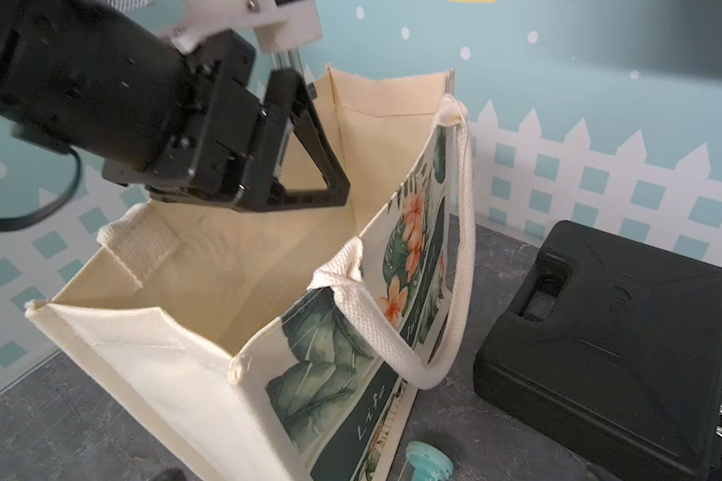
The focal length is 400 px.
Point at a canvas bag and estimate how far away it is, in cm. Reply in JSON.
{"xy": [265, 334], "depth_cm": 17.0}
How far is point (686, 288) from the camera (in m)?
0.400
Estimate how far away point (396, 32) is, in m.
0.570
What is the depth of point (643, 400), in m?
0.328
